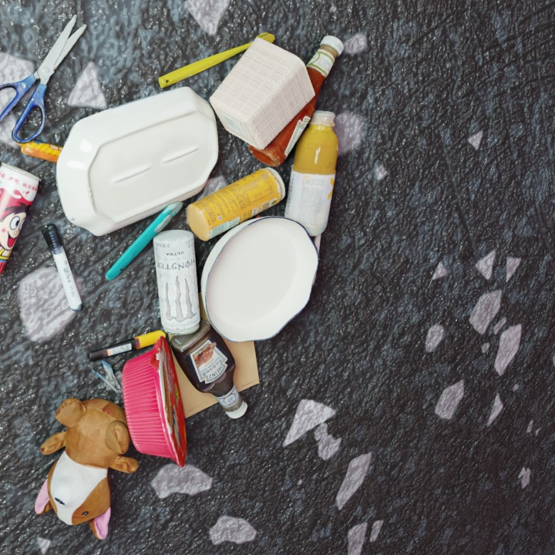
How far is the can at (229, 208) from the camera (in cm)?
104.3
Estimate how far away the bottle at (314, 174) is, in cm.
109.6
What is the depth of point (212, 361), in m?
1.106
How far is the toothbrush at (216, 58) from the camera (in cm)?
97.3
